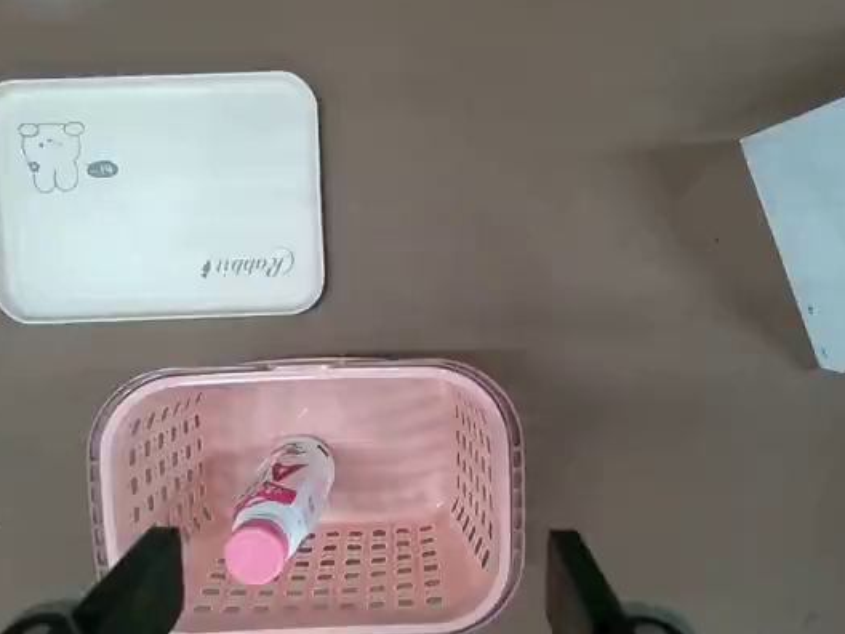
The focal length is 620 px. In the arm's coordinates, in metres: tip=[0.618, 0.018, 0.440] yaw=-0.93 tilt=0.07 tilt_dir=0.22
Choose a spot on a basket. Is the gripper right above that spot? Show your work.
Basket: pixel (509, 458)
Where the gripper would land: (387, 362)
Offset right in the picture ≈ 0.086 m
Offset up in the picture ≈ -0.050 m
Picture right, in the arm's axes = (cos(yaw), sin(yaw)) = (cos(-0.93), sin(-0.93)) = (0.598, -0.802)
Picture up, in the arm's axes = (-sin(yaw), cos(yaw)) = (0.802, 0.598)
Move = offset right × picture right + offset up × picture up = 0.086 × (0.598, -0.802) + (-0.050) × (0.802, 0.598) = (0.011, -0.099) m
Goal = tip + move = (0.618, 0.018) + (0.011, -0.099) = (0.629, -0.081) m
Length of the move = √(0.011² + (-0.099)²) = 0.100 m
Lined up (within 0.02 m)? 0.100 ≥ 0.02, so no
